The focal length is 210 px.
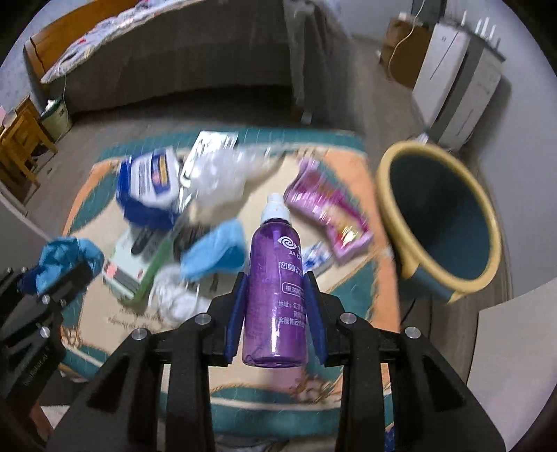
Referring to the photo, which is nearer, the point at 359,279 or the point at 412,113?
the point at 359,279

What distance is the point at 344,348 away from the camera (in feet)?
0.216

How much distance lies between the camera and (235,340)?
0.246 ft

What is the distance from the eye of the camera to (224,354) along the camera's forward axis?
0.064 metres

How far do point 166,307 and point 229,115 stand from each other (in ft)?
2.461

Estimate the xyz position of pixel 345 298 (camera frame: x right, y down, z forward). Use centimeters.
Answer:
(7.2, 7.3, 20.3)

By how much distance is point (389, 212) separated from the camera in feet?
0.736

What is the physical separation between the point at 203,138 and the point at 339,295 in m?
0.295

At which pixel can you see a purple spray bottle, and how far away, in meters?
(275,292), 0.102 meters

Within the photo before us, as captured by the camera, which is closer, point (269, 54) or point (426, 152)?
point (426, 152)

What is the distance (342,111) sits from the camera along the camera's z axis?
77.2cm

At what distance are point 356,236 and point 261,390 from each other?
0.186m

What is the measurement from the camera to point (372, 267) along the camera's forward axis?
0.216 meters

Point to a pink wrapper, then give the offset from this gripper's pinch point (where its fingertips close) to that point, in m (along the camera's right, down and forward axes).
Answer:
(331, 212), offset (0.060, -0.053, 0.101)

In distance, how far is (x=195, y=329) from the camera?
0.070m

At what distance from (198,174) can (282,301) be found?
7.34 inches

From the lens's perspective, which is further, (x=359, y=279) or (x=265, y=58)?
(x=265, y=58)

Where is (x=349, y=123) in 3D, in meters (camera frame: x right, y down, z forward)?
(0.287, -0.406, 0.730)

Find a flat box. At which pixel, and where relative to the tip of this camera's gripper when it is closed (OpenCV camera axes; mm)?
(132, 264), offset (-165, 6, 74)

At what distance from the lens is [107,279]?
19.3 centimetres
